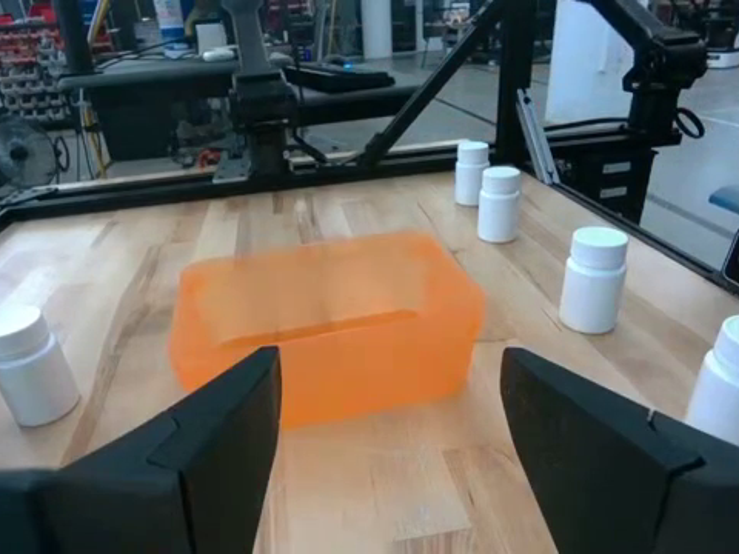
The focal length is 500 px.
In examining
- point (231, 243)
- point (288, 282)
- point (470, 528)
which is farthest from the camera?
point (231, 243)

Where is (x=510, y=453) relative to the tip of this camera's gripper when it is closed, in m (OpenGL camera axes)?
(0.076, -0.082, -0.181)

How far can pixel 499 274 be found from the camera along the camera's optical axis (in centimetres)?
47.7

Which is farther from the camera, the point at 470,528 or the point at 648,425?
the point at 470,528

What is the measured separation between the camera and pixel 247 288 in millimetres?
389

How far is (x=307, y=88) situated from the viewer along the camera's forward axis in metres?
1.119

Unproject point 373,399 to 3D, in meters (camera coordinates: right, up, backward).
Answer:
(0.002, -0.079, -0.321)

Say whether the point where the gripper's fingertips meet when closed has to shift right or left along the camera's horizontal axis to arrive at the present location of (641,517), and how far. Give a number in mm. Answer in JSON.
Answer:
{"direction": "right", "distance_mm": 29}

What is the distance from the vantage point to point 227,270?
37.1cm

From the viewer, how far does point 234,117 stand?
66.9cm

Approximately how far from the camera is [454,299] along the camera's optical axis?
1.104 feet

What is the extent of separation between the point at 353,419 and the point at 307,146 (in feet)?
1.783

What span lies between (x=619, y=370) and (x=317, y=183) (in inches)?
20.43

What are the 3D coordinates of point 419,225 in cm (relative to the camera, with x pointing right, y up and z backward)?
(5.8, 6.1, -59.4)

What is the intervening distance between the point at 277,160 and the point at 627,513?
70.3 centimetres

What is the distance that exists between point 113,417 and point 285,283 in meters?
0.157

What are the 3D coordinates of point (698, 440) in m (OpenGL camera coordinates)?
(0.043, -0.022, -0.067)

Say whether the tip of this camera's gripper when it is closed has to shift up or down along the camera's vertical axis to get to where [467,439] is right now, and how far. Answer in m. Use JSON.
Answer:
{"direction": "down", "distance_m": 0.077}

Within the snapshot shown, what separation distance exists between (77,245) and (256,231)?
221mm

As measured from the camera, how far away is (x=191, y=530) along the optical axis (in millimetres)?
59

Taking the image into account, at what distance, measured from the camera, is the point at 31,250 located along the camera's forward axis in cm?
59.4

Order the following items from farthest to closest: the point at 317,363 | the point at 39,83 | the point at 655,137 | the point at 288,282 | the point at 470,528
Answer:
the point at 39,83 > the point at 655,137 > the point at 288,282 > the point at 317,363 > the point at 470,528

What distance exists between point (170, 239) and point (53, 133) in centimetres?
356.6

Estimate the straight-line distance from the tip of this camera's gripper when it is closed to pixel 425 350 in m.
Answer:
0.211

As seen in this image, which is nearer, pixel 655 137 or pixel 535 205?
pixel 535 205

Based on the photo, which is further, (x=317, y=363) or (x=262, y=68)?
(x=262, y=68)

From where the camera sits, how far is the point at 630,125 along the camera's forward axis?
103.5 cm
